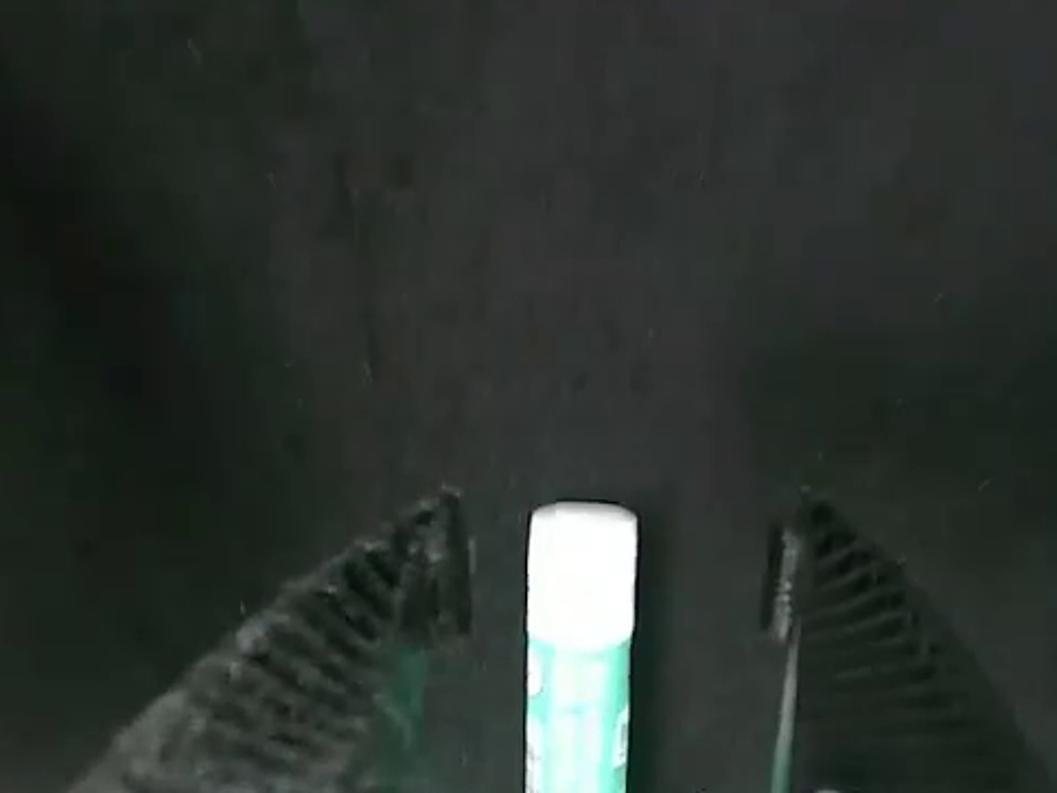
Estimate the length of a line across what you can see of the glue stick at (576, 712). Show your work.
True size ≈ 2.1 cm
Endpoints: (526, 711), (628, 715)
Size in the image = √((628 − 526)² + (715 − 711)²) = 102 px
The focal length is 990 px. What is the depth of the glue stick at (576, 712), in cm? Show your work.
Depth = focal length × true size ÷ size in the image = 990 × 2.1 ÷ 102 = 20.4 cm
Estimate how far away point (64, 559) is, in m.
0.21
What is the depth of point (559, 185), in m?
0.20
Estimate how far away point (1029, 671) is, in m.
0.21
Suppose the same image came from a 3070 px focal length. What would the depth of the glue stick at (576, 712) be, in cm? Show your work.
Depth = focal length × true size ÷ size in the image = 3070 × 2.1 ÷ 102 = 63.2 cm
